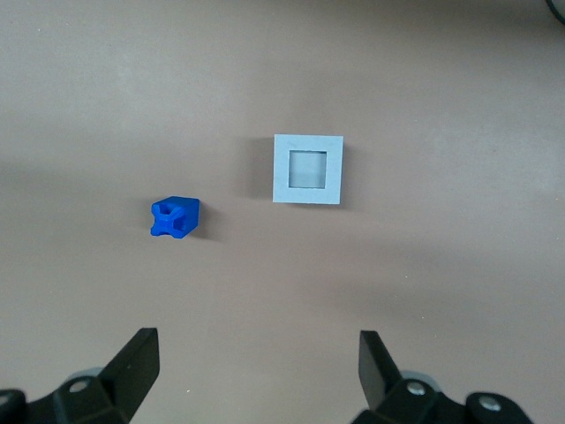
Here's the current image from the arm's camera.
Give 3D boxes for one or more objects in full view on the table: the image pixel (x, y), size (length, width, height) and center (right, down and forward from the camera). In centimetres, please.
1. blue plastic block: [176, 216]; [4.8, 4.8, 9.0]; [-15.2, 0.3, 50.1] cm

